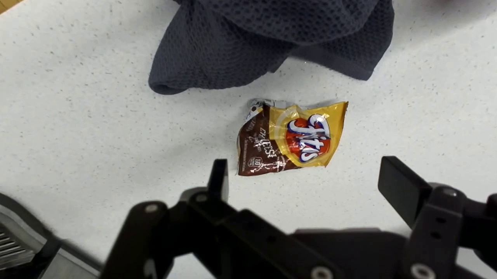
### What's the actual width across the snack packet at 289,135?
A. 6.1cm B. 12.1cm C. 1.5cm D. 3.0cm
B

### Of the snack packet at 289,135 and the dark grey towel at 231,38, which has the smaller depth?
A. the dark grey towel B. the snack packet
A

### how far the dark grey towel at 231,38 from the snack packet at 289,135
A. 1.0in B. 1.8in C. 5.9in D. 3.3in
C

